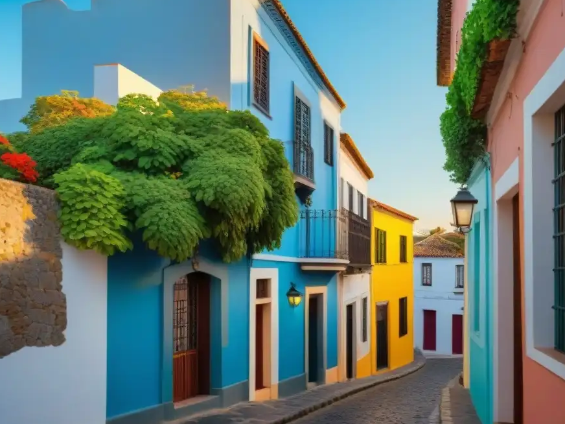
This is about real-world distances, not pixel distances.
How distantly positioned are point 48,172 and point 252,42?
5.11 metres

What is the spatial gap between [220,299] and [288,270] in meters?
4.22

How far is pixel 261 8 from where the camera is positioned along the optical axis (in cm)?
1446

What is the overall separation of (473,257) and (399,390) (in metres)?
9.15

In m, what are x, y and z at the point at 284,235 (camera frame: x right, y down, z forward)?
(0.05, 0.55, 15.97)

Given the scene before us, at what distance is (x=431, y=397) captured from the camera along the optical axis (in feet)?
57.0

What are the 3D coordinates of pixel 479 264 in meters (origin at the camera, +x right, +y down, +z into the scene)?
(2.94, 0.79, 10.20)

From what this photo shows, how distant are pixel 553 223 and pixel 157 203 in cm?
560

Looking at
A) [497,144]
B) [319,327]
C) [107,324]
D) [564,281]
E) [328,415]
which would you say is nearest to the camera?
[564,281]

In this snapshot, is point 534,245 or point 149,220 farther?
point 149,220

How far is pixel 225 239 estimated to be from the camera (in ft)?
33.9

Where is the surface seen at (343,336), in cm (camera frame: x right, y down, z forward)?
(188, 381, 2097)

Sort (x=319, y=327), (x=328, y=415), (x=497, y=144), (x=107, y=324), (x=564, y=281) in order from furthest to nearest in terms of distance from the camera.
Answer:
(x=319, y=327) → (x=328, y=415) → (x=107, y=324) → (x=497, y=144) → (x=564, y=281)

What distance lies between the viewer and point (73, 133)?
419 inches

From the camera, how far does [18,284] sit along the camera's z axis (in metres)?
7.97

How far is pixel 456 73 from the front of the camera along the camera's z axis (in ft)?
27.0

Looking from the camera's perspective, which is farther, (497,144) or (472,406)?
(472,406)

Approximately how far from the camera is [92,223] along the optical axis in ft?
28.2

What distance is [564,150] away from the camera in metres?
4.65

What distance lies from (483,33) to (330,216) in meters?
11.9

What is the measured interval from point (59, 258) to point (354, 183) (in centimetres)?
1813

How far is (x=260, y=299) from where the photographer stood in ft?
47.9

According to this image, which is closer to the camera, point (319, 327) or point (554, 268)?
point (554, 268)
